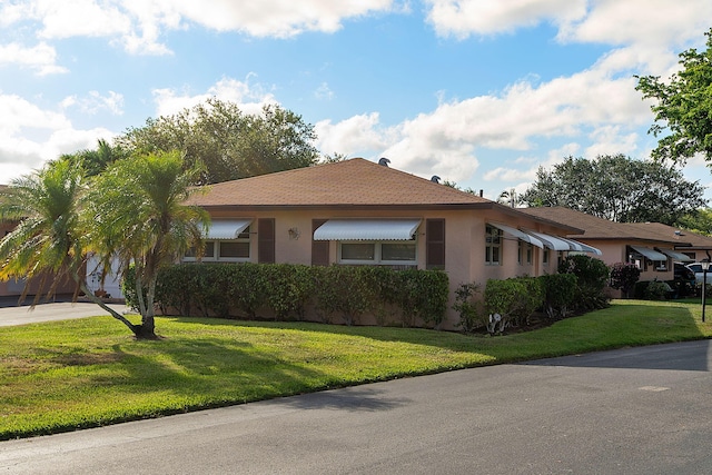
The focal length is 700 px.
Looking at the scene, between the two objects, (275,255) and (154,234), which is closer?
(154,234)

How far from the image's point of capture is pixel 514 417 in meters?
7.91

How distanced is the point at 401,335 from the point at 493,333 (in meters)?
2.46

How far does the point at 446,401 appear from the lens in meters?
8.98

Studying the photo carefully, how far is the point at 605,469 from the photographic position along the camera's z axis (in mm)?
5879

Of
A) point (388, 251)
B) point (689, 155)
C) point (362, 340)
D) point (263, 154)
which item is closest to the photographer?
point (362, 340)

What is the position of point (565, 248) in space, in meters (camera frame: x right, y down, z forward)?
(5.90, 0.31, 19.72)

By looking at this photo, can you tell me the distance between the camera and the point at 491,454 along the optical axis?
6.34 metres

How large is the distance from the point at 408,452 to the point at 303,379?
390 centimetres

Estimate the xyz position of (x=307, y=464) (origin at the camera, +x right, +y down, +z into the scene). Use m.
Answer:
(-0.42, 1.95, 6.01)

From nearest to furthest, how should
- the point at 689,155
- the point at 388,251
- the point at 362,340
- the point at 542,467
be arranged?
the point at 542,467, the point at 362,340, the point at 388,251, the point at 689,155

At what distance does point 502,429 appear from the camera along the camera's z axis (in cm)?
730

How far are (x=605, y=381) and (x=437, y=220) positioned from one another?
712 centimetres

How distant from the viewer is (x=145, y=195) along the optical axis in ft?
42.0

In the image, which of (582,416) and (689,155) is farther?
(689,155)

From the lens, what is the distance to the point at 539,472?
19.1ft

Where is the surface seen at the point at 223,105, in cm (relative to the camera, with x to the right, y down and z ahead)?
(-989, -984, 5212)

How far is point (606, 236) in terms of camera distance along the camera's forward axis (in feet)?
103

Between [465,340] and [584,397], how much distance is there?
5.42 meters

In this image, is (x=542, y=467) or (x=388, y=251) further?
(x=388, y=251)

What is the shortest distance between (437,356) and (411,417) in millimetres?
4710

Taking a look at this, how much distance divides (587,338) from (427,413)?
8974 mm

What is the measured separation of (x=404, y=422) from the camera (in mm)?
7703
